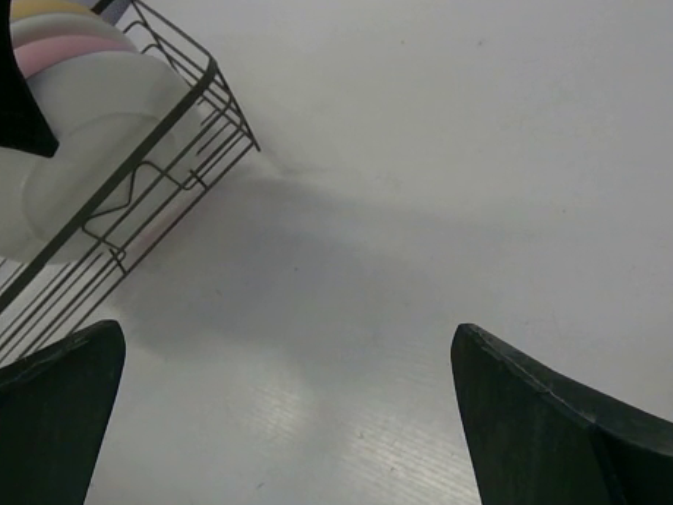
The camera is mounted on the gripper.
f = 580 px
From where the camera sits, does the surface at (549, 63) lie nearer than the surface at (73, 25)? nope
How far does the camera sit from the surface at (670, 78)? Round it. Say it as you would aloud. eighteen inches
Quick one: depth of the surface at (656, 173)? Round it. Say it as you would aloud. seventeen inches
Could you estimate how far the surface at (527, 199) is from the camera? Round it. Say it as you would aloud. eighteen inches
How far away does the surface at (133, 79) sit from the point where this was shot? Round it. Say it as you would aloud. sixteen inches
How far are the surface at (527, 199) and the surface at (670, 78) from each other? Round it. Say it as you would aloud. six inches
